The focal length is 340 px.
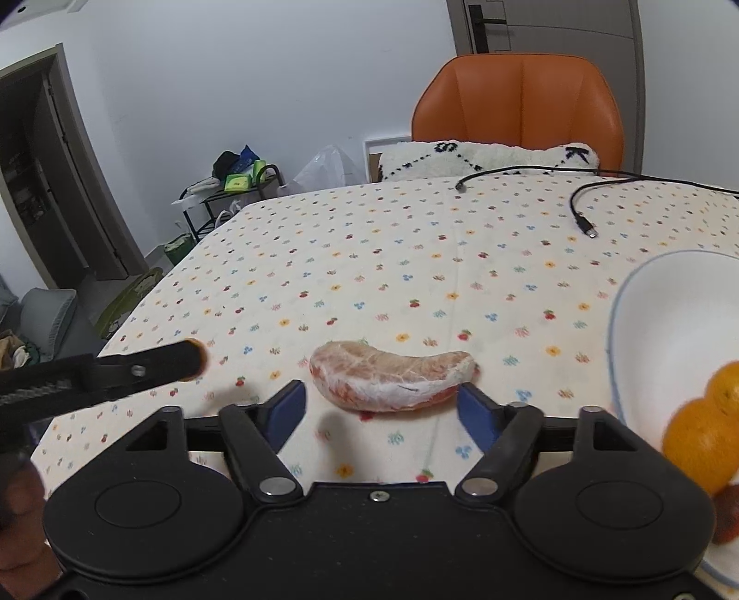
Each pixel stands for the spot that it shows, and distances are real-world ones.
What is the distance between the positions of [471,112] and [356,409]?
73.4cm

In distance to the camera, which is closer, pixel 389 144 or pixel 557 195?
pixel 557 195

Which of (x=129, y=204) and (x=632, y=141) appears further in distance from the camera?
(x=129, y=204)

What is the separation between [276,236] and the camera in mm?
358

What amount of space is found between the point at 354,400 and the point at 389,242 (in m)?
0.17

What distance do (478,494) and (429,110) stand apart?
79.1cm

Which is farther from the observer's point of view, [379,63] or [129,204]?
[129,204]

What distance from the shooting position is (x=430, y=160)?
2.153 feet

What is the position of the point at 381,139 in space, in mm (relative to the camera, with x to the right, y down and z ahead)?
(7, -776, 1490)

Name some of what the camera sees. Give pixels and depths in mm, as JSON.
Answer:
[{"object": "pink wrapped pomelo segment", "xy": [392, 381], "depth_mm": 154}, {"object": "white bowl", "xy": [656, 318], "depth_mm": 144}, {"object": "orange chair", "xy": [517, 87], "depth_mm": 610}]

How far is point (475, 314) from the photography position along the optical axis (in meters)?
0.21

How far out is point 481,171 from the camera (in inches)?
24.44

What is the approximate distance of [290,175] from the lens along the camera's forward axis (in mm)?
1731

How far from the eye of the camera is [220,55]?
130.5cm

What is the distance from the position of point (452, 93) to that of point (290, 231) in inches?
22.10

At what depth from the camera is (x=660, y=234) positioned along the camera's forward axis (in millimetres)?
229

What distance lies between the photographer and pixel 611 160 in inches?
19.38

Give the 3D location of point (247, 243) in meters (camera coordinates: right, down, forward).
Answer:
(-0.148, -0.068, 0.363)
